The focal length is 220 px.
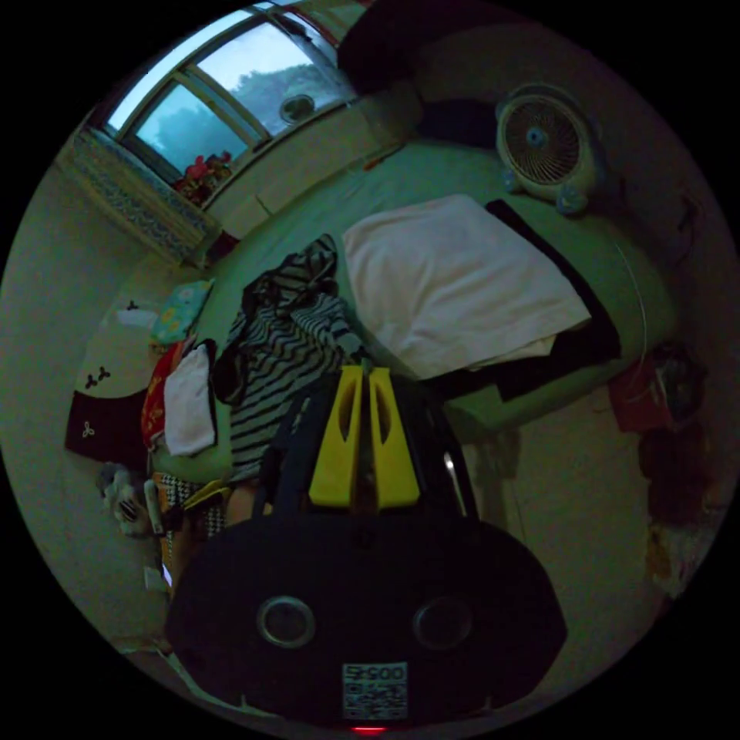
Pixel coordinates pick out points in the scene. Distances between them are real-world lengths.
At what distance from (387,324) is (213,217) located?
2257 millimetres

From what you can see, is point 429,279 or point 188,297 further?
point 188,297

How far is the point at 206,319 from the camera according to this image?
3.698 ft

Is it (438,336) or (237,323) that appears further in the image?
(237,323)

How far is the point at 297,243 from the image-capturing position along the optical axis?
87.0cm

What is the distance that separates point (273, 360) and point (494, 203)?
72.2 centimetres

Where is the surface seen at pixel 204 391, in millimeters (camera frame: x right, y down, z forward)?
(-648, 63, 692)

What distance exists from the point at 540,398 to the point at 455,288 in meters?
0.239

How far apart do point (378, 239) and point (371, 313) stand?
178 mm

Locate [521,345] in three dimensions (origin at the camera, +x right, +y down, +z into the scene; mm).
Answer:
(197, -39, 246)

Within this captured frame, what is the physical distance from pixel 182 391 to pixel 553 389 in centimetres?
118.9

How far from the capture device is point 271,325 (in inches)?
23.71

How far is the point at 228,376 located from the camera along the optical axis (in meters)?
0.602

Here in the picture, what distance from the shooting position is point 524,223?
0.344 m

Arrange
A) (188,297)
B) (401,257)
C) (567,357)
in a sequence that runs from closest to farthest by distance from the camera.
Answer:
(567,357), (401,257), (188,297)

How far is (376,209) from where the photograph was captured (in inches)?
26.73

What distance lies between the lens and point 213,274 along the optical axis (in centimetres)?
156.0

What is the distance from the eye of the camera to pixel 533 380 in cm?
30.7

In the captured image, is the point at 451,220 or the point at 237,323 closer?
the point at 451,220

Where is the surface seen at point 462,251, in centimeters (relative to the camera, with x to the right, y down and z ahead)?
(15.8, -21.7, 32.8)

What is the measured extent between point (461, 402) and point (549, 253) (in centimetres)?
34.7

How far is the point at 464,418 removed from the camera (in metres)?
0.358

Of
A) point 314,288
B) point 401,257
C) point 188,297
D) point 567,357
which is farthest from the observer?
point 188,297
